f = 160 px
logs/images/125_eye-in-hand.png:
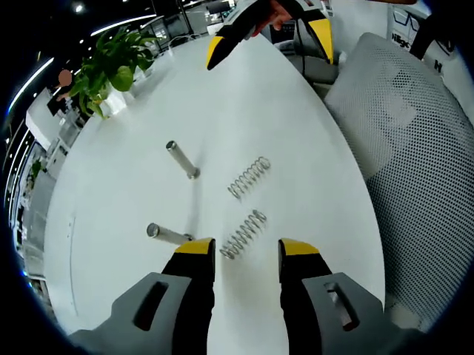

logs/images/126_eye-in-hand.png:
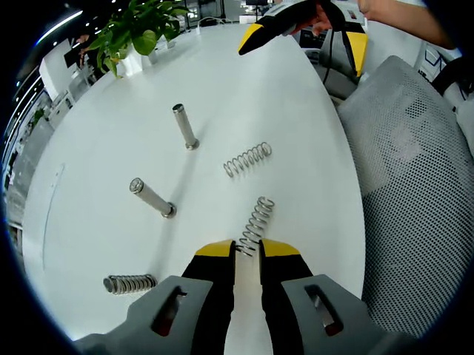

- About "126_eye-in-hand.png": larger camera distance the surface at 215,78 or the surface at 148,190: The surface at 215,78
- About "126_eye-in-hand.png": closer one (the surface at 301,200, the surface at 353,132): The surface at 301,200
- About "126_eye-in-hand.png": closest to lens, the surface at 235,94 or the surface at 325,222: The surface at 325,222
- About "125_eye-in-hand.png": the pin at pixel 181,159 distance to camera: 15.6 cm
